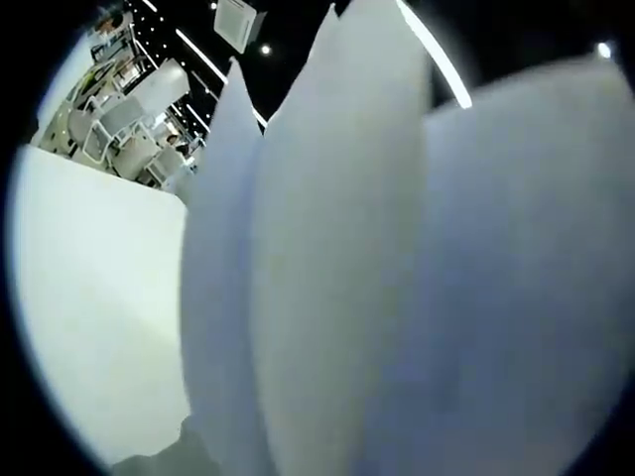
1. distance from camera to the surface at x=461, y=81? Measure in m.
about 1.06 m
2. what depth is the surface at x=265, y=113 at
Measure in m.
about 3.45 m
3. How far would I have to move to get from the surface at x=265, y=113 to the surface at x=256, y=99 in a straight line? Measure in m.
about 0.36 m
4. So how far away from us is the surface at x=256, y=99 in this picture? Measure in m.
about 3.19 m
